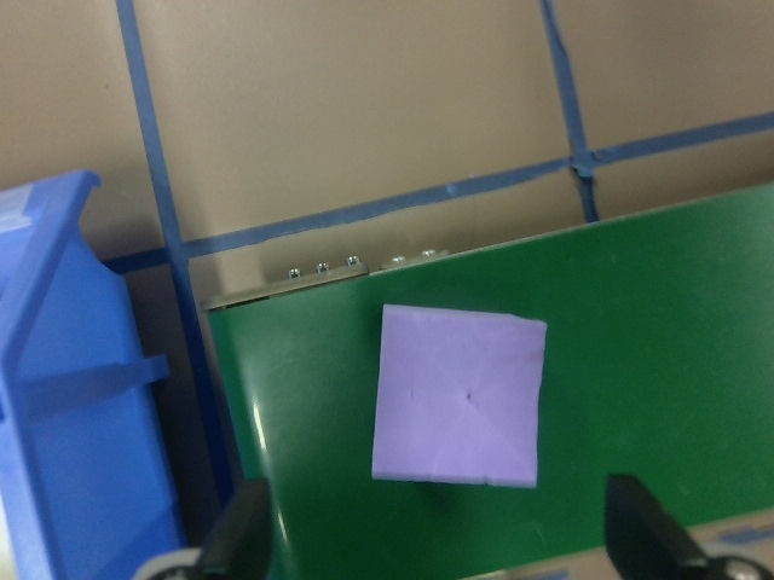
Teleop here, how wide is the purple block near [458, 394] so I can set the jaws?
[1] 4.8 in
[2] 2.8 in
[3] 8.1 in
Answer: 2
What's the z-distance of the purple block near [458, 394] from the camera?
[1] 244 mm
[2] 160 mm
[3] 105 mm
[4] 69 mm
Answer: 1
